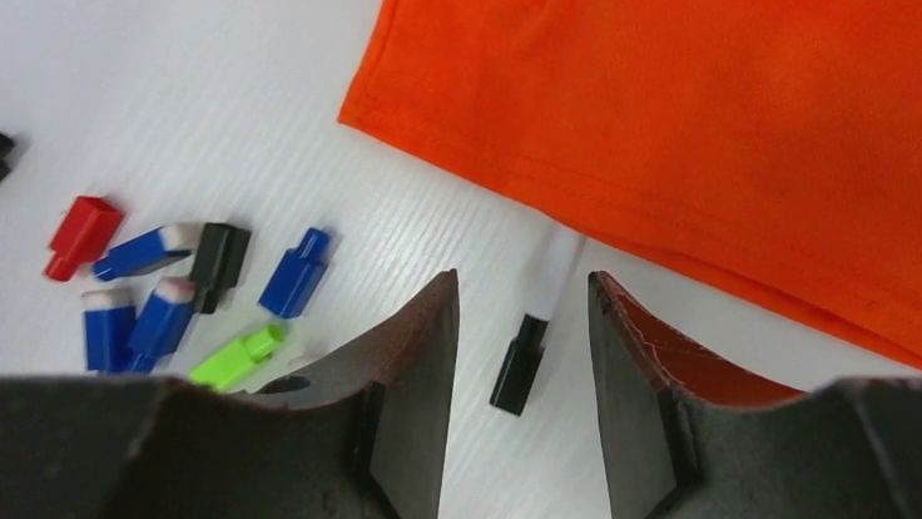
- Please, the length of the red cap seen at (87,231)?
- 1.4 in
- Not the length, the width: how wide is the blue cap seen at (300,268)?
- 0.6 in
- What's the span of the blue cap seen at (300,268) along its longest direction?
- 1.4 in
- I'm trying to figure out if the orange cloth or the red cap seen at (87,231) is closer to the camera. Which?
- The orange cloth
